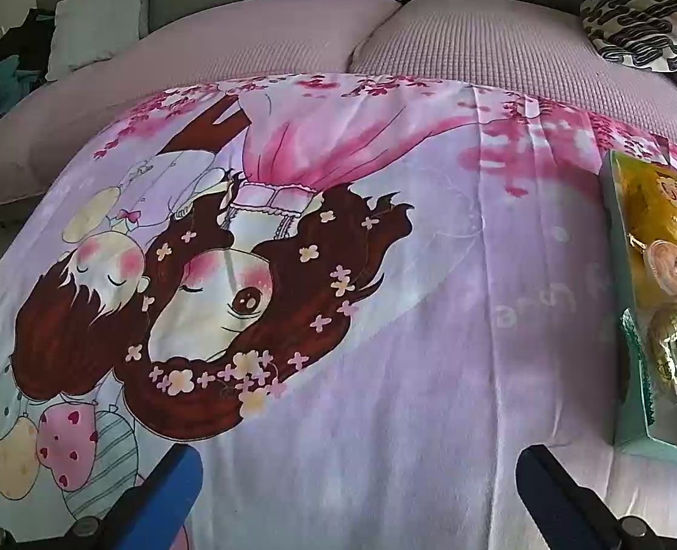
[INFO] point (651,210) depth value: 18 centimeters.
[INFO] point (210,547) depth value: 14 centimeters.
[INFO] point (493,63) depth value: 38 centimeters.
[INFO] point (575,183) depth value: 24 centimeters.
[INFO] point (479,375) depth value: 17 centimeters.
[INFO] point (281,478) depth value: 15 centimeters.
